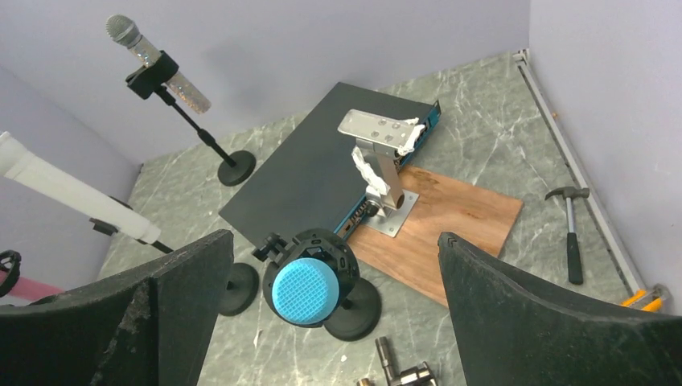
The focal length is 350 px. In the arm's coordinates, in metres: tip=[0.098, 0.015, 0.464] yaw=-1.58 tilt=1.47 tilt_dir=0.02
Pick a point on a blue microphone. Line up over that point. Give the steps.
Blue microphone: pixel (318, 295)
Where the gripper would land: (459, 370)
Offset right in the picture ~ -0.041 m
Offset up in the picture ~ 0.000 m
Picture right, in the arm's axes = (cos(yaw), sin(yaw)) = (cos(-1.58), sin(-1.58)) = (-0.009, -1.000)
Picture up, in the arm's axes = (-sin(yaw), cos(yaw)) = (1.000, -0.009)
Move = offset right * picture right + offset up * picture up = -0.041 * (-0.009, -1.000) + 0.000 * (1.000, -0.009) = (0.000, 0.041) m
Target = tip + move = (0.098, 0.015) + (0.000, 0.041) = (0.098, 0.056) m
Distance to move = sqrt(0.000**2 + 0.041**2) = 0.041 m
Lined up to begin with (within 0.02 m)? 0.041 >= 0.02, so no
